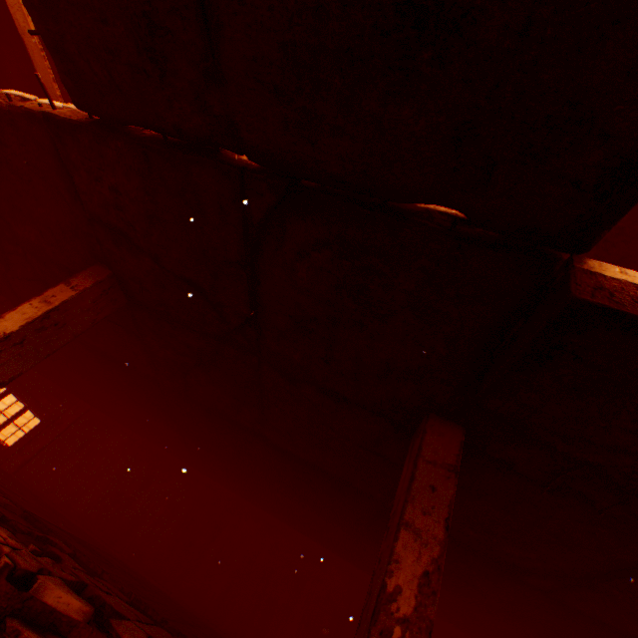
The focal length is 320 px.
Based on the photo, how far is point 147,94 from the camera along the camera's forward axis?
8.18ft

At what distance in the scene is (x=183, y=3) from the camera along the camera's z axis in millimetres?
1849

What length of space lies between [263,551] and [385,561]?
25.9 ft

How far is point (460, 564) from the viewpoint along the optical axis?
5531mm

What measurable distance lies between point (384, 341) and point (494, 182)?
1717 millimetres

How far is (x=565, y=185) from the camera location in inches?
66.3

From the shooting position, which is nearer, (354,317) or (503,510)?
(354,317)

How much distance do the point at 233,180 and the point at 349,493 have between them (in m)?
5.48

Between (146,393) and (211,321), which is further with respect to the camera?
(146,393)

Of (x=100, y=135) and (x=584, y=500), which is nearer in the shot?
(x=100, y=135)

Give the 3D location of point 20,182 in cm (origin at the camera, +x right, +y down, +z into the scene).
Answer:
(-410, -187, 438)

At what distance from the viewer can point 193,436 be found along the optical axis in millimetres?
7992

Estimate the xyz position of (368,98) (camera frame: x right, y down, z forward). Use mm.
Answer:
(274, -1224, 1769)

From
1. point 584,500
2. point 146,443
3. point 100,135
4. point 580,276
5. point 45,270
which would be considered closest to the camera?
point 580,276

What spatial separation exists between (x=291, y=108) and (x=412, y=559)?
337cm

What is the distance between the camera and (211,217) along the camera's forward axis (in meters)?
3.09

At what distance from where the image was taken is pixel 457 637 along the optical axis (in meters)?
7.84

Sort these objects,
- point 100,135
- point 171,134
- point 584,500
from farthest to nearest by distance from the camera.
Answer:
point 584,500
point 100,135
point 171,134

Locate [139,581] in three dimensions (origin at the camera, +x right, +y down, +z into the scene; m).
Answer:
(-3.39, 4.94, 6.00)

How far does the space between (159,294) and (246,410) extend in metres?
2.56

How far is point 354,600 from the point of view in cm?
817

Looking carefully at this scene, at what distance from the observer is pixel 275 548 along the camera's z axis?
8.80 meters

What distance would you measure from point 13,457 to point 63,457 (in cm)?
145
